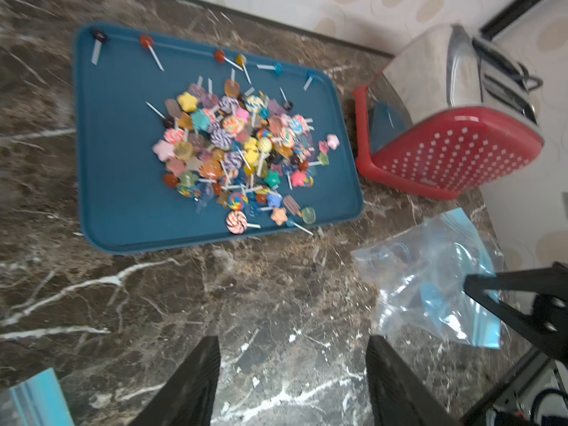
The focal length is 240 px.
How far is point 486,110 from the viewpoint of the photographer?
0.956 feet

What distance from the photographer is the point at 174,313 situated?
0.882 ft

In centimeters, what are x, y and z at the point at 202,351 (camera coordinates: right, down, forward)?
(-2.8, 4.5, 8.4)

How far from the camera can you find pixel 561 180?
520 mm

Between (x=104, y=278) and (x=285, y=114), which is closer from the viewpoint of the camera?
(x=104, y=278)

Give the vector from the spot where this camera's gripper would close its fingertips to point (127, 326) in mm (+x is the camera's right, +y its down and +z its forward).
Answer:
(-163, 58, 155)

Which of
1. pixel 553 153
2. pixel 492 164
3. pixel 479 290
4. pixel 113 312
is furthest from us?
pixel 553 153

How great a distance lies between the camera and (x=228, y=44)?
1.263ft

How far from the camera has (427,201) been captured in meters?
0.503

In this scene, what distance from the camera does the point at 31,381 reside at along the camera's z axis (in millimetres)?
198

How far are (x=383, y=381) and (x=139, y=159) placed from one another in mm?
310

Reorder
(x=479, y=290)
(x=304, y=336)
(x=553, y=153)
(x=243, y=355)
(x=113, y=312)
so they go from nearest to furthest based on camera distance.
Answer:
1. (x=479, y=290)
2. (x=113, y=312)
3. (x=243, y=355)
4. (x=304, y=336)
5. (x=553, y=153)

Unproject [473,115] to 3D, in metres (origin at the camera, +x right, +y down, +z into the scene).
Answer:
(0.239, -0.116, 0.291)

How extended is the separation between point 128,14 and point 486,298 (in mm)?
533

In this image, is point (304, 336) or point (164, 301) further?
point (304, 336)

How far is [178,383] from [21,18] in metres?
0.416

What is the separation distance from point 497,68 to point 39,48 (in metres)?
0.589

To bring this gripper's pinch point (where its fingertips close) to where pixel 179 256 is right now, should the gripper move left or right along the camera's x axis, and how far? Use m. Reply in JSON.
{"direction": "left", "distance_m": 0.126}

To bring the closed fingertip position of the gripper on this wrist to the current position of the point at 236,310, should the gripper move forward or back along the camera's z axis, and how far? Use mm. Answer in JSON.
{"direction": "forward", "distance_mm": 200}

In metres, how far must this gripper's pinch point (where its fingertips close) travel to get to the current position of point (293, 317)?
0.241

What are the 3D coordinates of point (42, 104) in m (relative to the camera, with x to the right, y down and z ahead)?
(-0.259, -0.109, 0.265)

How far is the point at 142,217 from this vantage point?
0.274m

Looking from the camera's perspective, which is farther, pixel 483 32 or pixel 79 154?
pixel 483 32

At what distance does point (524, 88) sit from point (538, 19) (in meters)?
0.339

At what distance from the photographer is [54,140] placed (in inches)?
10.31

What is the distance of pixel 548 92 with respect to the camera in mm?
523

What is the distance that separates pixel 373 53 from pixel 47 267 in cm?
67.4
